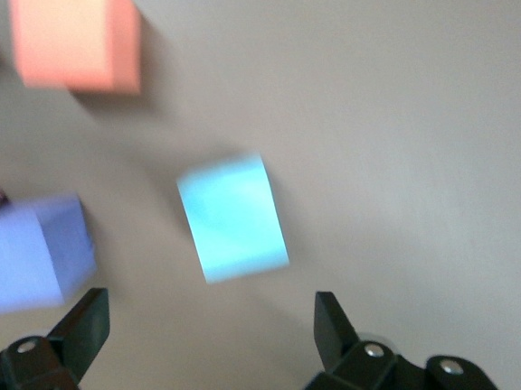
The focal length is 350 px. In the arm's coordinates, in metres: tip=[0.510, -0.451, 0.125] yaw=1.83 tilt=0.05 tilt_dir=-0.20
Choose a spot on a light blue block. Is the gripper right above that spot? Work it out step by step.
Light blue block: at (232, 219)
Spot straight below the gripper: (221, 254)
Error right in the image ~ 0.008 m
Error up in the image ~ 0.025 m
Image right, in the arm's axes = (cos(yaw), sin(yaw)) = (cos(1.83), sin(1.83)) = (-0.256, 0.967)
Image up, in the arm's axes = (-sin(yaw), cos(yaw)) = (-0.967, -0.256)
Move = error right * image right + error up * image up = 0.008 * (-0.256, 0.967) + 0.025 * (-0.967, -0.256) = (-0.026, 0.001) m
New position = tip + move = (0.510, -0.451) + (-0.026, 0.001) = (0.484, -0.450) m
Distance to move = sqrt((-0.026)**2 + 0.001**2) = 0.026 m
Lined up (within 0.02 m)? 0.026 >= 0.02, so no
